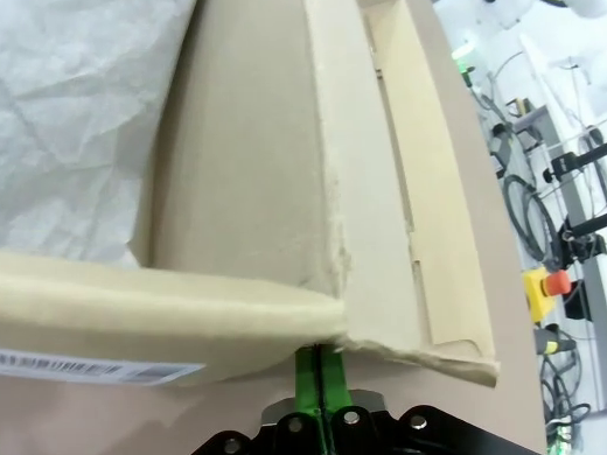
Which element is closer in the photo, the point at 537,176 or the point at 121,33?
the point at 121,33

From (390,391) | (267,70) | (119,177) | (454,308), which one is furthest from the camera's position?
(454,308)

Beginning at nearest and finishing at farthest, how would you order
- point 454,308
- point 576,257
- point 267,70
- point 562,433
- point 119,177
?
point 267,70 < point 119,177 < point 454,308 < point 562,433 < point 576,257

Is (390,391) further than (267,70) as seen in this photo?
Yes

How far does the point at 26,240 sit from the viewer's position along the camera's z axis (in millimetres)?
94

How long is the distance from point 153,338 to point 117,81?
0.345 ft

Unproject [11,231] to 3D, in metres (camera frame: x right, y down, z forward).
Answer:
(-0.074, 0.001, 0.090)

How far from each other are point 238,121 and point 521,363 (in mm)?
346

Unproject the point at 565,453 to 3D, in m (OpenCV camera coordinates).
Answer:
(0.367, 0.310, 0.450)

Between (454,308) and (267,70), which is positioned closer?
(267,70)

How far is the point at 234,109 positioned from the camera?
0.131m

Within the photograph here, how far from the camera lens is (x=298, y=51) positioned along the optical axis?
0.344 ft

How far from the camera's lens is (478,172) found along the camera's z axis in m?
0.410

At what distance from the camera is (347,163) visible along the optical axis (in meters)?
0.094

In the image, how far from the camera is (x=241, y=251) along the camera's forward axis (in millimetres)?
112

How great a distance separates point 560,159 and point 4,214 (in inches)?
41.79

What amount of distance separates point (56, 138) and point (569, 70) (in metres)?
1.464

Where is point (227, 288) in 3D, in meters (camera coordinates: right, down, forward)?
(-0.012, 0.009, 0.064)

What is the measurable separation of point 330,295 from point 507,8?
73.4cm

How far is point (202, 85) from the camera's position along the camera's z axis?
0.161 m

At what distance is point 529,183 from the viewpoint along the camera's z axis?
33.04 inches

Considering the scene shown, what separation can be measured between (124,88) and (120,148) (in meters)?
0.021

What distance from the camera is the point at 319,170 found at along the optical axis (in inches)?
3.54
